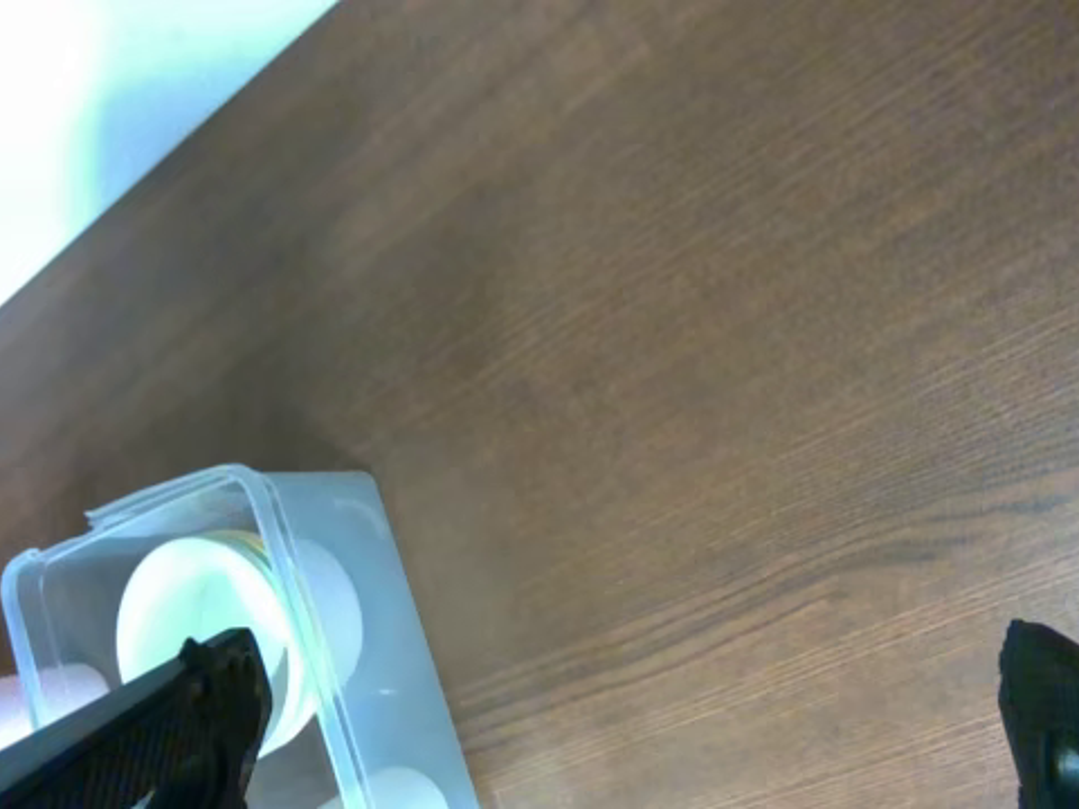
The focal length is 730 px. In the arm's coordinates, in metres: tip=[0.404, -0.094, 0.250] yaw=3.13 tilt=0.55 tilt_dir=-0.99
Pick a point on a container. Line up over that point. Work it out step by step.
Container: pixel (390, 652)
Where the gripper would land: (800, 489)
Offset right in the picture: about -0.203 m
Offset up in the picture: about -0.089 m
Picture right, in the arm's axes = (cos(yaw), sin(yaw)) = (cos(3.13), sin(3.13)) = (-1.000, 0.012)
Picture up, in the arm's axes = (-sin(yaw), cos(yaw)) = (-0.012, -1.000)
Move = offset right * picture right + offset up * picture up = -0.203 * (-1.000, 0.012) + (-0.089) * (-0.012, -1.000) = (0.204, 0.087) m
Goal = tip + move = (0.404, -0.094) + (0.204, 0.087) = (0.608, -0.007) m
Length of the move = sqrt(0.204^2 + 0.087^2) = 0.222 m
Lined up before moving (within 0.02 m)? 0.222 >= 0.02, so no
